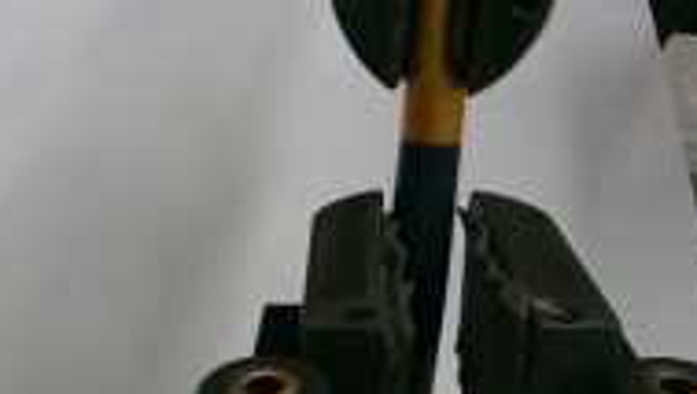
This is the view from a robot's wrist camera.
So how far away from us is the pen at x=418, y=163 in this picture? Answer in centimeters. 8.7 centimeters
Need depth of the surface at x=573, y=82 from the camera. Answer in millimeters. 367 millimeters
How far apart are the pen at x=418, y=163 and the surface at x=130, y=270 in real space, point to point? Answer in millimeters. 204 millimeters
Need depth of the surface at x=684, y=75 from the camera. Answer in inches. 59.3 inches
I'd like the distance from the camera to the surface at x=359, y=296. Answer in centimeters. 8.0 centimeters
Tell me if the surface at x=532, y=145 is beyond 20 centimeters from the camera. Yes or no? yes
